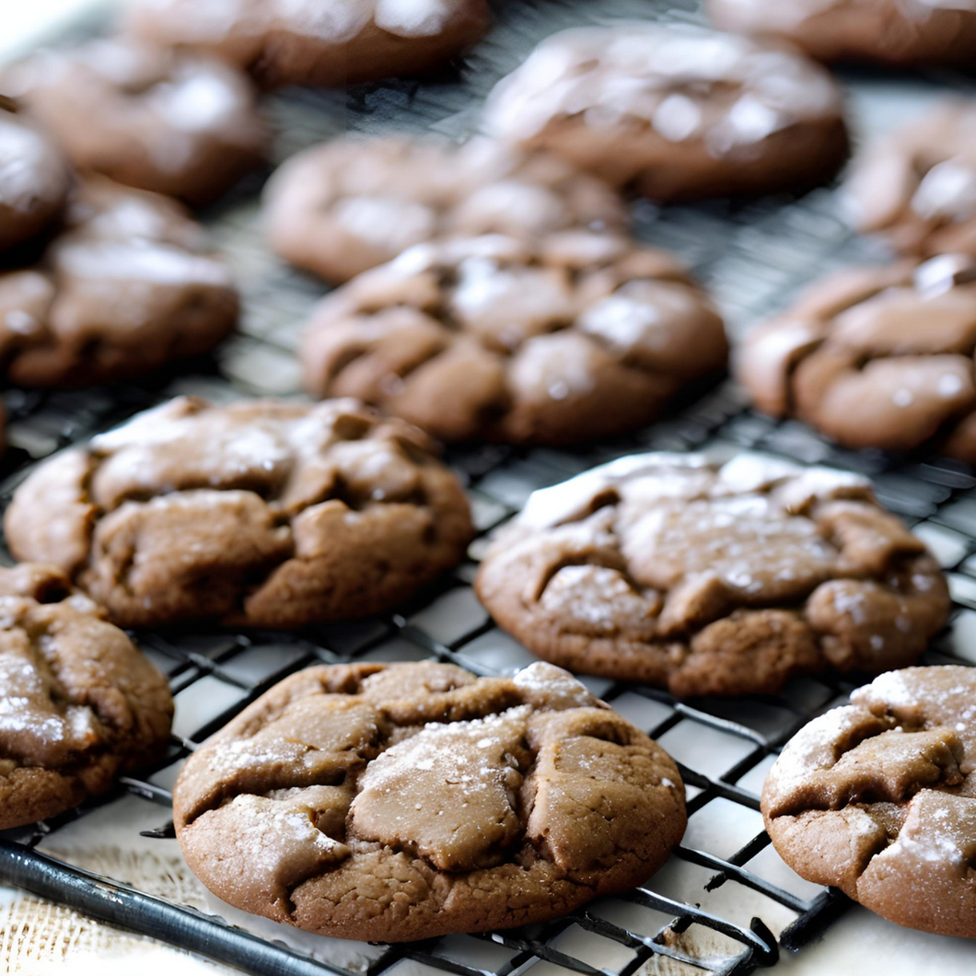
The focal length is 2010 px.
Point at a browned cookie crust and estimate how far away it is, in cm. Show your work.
Position in the image: (424, 803)
Opposite edges: (174, 807), (681, 795)
Span in the image = sqrt((681 - 174)**2 + (807 - 795)**2) = 507 px
True span ~ 7.3 cm
Distance from the camera = focal length * true span / span in the image = 2010 * 7.3 / 507 = 28.9 cm
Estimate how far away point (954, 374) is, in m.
0.38
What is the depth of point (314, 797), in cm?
28.8
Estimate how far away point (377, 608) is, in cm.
34.9
